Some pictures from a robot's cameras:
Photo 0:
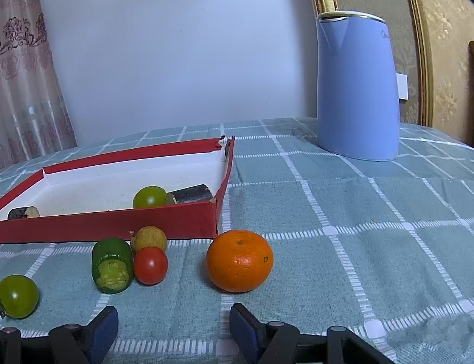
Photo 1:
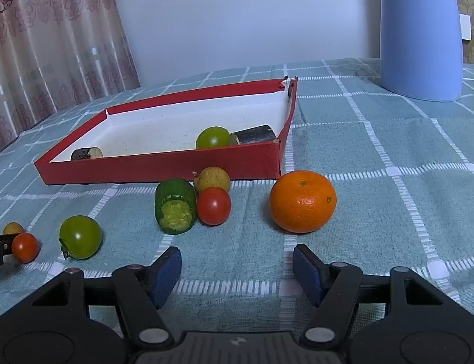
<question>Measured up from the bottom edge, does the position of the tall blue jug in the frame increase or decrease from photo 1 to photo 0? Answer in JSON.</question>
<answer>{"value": "decrease"}</answer>
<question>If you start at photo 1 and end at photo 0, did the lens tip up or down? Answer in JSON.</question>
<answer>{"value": "up"}</answer>
